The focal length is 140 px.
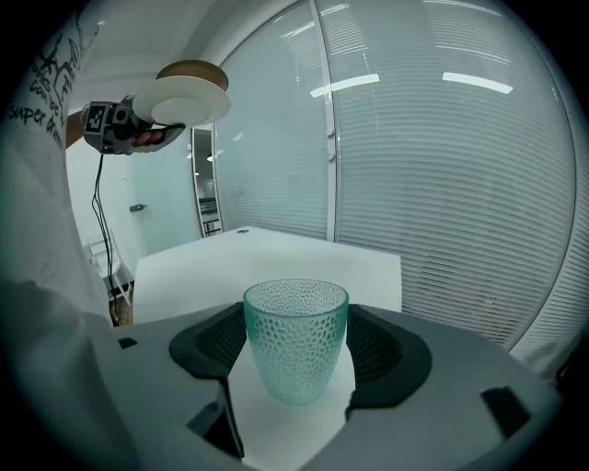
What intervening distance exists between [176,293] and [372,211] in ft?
2.166

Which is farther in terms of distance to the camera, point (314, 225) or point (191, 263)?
point (314, 225)

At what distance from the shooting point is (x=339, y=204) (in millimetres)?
547

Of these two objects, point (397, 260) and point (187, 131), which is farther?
point (187, 131)

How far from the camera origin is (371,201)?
1.545ft

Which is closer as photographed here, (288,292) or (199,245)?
(288,292)

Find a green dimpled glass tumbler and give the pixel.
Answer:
(296, 340)

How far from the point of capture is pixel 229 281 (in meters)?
0.319

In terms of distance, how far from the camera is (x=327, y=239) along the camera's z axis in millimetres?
597

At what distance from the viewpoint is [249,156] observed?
0.810 m

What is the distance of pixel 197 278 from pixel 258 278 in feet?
0.581

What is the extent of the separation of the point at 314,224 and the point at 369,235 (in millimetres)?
256

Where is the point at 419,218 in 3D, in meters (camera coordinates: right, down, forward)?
(0.427, -0.054, 0.377)

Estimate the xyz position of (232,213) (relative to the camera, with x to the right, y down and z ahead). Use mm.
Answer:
(-519, -173, 1106)

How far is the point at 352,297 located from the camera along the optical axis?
24.6 centimetres

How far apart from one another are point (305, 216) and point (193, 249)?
20.79 inches

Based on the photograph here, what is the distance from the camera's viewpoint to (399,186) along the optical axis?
395 millimetres

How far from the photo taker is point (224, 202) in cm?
115.0
